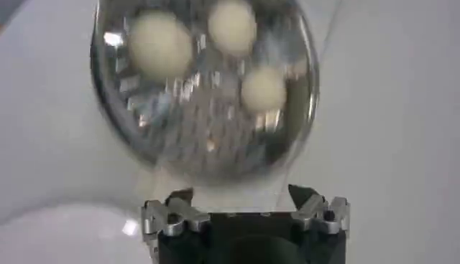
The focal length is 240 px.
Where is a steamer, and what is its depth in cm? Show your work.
Location: (209, 135)
Edges: (96, 92), (318, 92)
Apparent span = 318 − 96 = 222 px
Real span ≈ 29.0 cm
Distance = focal length × real span ÷ apparent span = 240 × 29.0 ÷ 222 = 31.4 cm
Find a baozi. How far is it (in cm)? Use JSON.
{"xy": [159, 42], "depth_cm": 25.2}
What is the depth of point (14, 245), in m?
0.314
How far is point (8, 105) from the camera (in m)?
0.329
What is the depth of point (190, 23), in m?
0.322
